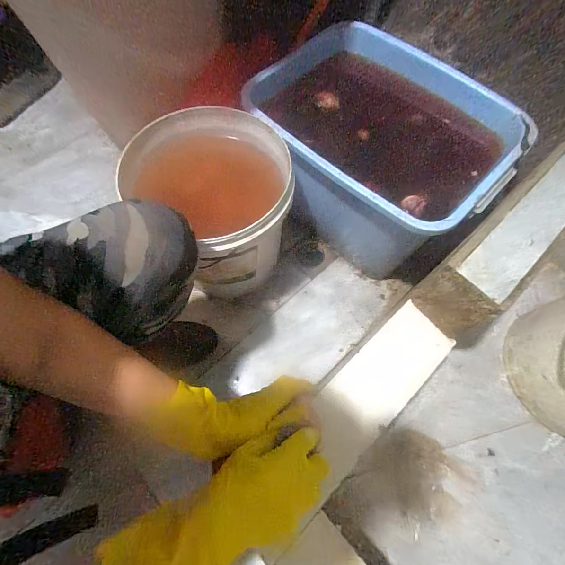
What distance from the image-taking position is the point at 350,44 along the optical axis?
732 mm

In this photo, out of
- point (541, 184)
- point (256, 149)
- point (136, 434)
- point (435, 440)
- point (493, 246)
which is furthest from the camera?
point (256, 149)

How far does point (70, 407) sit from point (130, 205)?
0.758 feet

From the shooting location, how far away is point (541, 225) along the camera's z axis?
0.48 metres

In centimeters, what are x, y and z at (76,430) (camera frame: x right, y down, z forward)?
(-22.3, 16.0, 33.9)

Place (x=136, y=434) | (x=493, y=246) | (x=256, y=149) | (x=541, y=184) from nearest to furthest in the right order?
(x=136, y=434)
(x=493, y=246)
(x=541, y=184)
(x=256, y=149)

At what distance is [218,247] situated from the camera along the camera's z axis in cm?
49.8

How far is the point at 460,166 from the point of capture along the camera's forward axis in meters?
0.76

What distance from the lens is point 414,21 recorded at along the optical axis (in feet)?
2.37

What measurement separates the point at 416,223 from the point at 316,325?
0.36m

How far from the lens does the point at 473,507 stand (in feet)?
1.81

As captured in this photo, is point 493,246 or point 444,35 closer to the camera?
point 493,246

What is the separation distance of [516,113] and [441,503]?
2.474 ft

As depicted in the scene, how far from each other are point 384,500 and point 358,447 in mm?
197

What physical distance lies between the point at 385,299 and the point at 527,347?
0.30 metres

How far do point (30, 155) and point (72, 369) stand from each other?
1.00 m

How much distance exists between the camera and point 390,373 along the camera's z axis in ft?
1.62

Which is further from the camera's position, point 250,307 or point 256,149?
point 250,307

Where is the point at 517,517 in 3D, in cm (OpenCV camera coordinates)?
(41.6, 41.5, 55.3)

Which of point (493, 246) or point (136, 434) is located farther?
point (493, 246)

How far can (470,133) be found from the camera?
697 mm

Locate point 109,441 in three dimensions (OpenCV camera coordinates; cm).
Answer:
(-19.3, 17.6, 34.8)

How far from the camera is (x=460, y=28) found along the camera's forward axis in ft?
2.28
